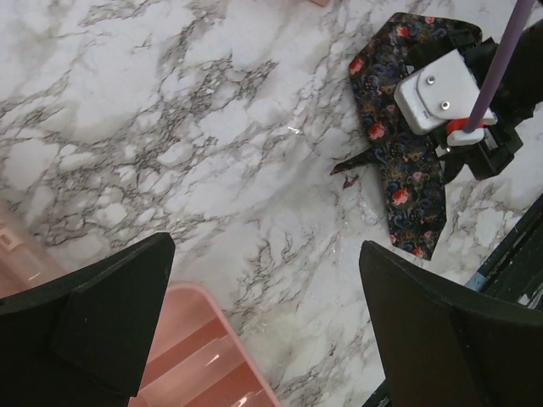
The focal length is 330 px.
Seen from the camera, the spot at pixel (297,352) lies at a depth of 38 cm.
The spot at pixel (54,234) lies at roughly 34 cm from the camera.
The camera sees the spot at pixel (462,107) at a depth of 22 cm.
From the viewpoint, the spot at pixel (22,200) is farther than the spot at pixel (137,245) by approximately 21 cm.
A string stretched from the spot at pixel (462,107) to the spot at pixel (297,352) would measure 30 cm.
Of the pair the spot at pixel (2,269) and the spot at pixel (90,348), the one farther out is the spot at pixel (2,269).
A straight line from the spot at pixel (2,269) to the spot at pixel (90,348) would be 19 cm long.
